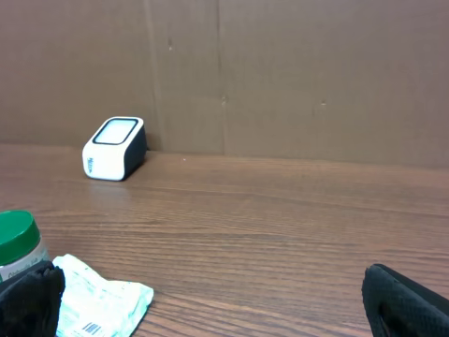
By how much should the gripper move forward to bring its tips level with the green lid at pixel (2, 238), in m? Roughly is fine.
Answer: ~0.14 metres.
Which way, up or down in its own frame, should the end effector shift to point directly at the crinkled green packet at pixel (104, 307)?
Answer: Down.
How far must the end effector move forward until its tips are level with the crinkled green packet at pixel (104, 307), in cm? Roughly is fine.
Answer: ~14 centimetres.
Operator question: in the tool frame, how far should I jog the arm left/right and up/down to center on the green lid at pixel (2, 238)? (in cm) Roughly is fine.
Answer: 19 centimetres left, 9 centimetres down.
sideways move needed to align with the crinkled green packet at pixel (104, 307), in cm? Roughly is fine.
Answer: 11 centimetres left.
